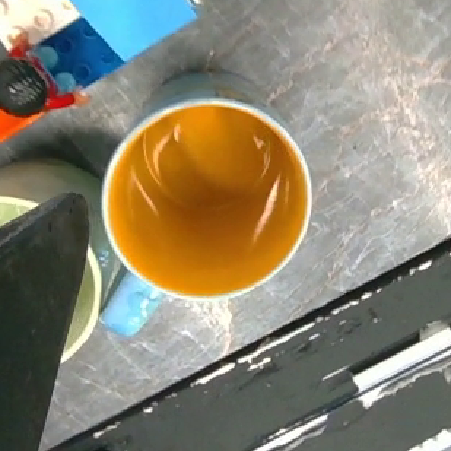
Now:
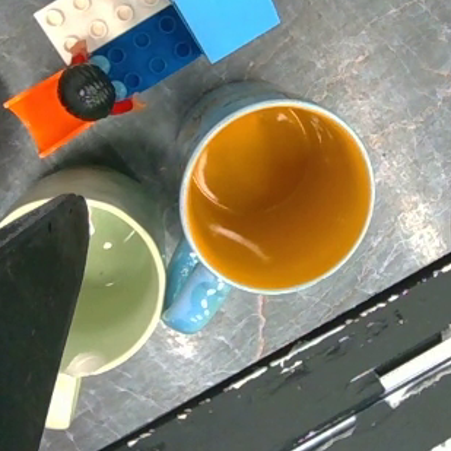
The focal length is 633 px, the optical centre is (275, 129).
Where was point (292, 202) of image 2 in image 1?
[251, 197]
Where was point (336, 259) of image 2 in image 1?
[279, 260]
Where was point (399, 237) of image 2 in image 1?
[372, 233]
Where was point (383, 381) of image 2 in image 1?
[356, 380]
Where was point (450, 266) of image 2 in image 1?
[427, 264]
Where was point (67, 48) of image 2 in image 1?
[11, 40]
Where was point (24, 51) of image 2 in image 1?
out of view
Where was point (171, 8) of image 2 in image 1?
out of view
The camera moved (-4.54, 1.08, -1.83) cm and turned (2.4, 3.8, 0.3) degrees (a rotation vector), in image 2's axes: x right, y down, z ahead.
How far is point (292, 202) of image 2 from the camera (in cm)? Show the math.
In image 1: (251, 197)
Lens distortion: small
Corrected for the turn = (251, 197) rotated by (-2.4, -3.8, -0.3) degrees = (209, 225)
Parallax in x = 209 − 292 = -83 px
Pixels from centre = 209 − 275 = -66 px
Depth = (focal length × move right − pixels from centre × move ahead) / parallax = (633 × (-4.54) − (-66) × (-1.83)) / (-83) = (-2873.82 − 120.78) / (-83) = -2994.6 / (-83) = 36.1 cm
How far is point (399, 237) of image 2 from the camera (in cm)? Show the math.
In image 1: (372, 233)
Lens distortion: small
Corrected for the turn = (372, 233) rotated by (-2.4, -3.8, -0.3) degrees = (331, 259)
Parallax in x = 331 − 399 = -68 px
Pixels from centre = 331 − 275 = 56 px
Depth = (focal length × move right − pixels from centre × move ahead) / parallax = (633 × (-4.54) − 56 × (-1.83)) / (-68) = (-2873.82 − (-102.48)) / (-68) = -2771.34 / (-68) = 40.8 cm
